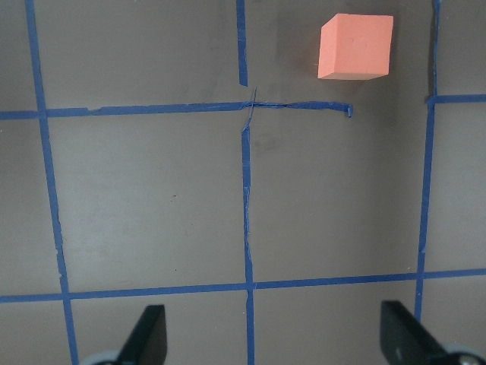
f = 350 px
In the gripper's own frame, where vertically is the pinkish-red block seen at [355, 41] compared with the gripper's line of pointing? Answer in a sentence.
Offset is 0.184 meters up.
Find the distance between the pinkish-red block seen at [355, 41] and the camera. Tell me briefly.
Somewhere near 0.370 meters.
For the pinkish-red block seen at [355, 41], what's the left/right correction for the gripper? Tell me briefly.
Roughly 0.102 meters to the right.
